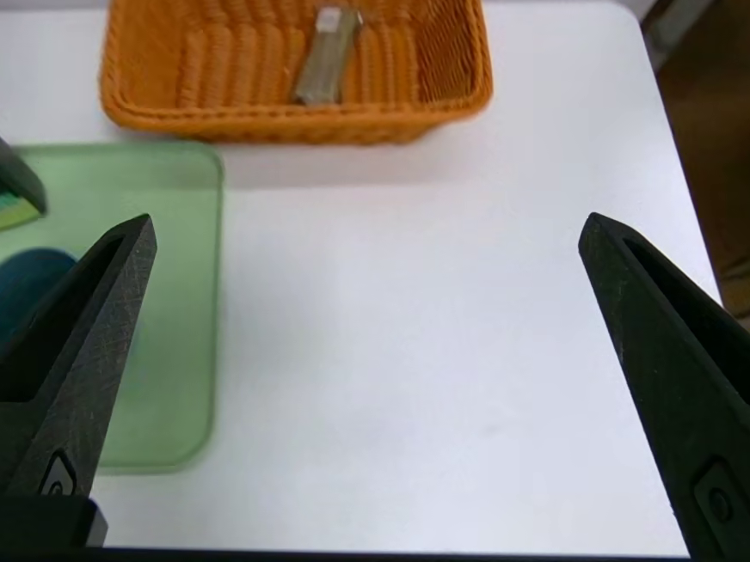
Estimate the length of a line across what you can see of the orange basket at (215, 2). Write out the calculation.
Physical size ~ 29.5 cm
Opposite edges: (106, 43), (487, 43)
Size in pixels = 487 - 106 = 381 px
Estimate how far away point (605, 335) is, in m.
0.437
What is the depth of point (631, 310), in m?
0.098
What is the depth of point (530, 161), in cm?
49.8
